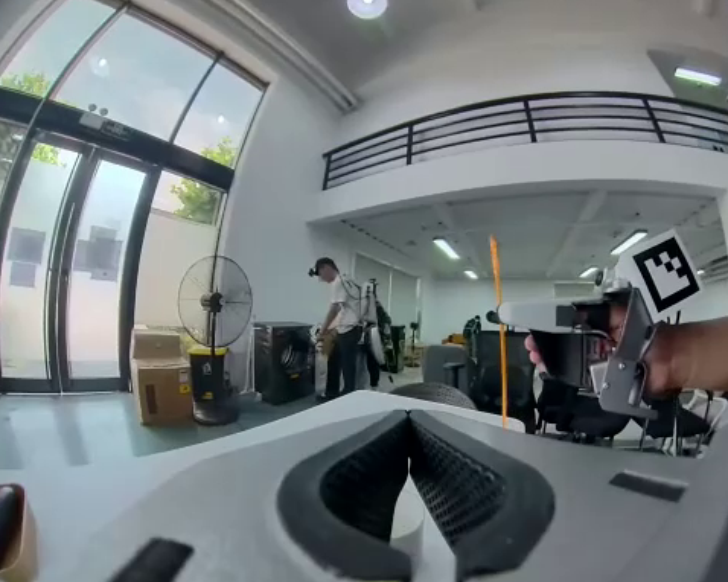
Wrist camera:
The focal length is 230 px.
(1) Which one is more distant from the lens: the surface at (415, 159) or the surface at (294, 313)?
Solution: The surface at (294, 313).
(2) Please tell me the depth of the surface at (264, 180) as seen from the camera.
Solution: 3.08 meters.
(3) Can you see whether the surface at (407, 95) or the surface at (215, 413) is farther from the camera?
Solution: The surface at (407, 95).
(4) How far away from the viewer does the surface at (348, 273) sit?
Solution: 4.57 meters.
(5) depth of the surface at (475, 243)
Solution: 4.38 meters.
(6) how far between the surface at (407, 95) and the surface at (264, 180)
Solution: 2.70 meters.
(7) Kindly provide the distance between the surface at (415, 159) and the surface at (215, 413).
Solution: 3.79 meters.
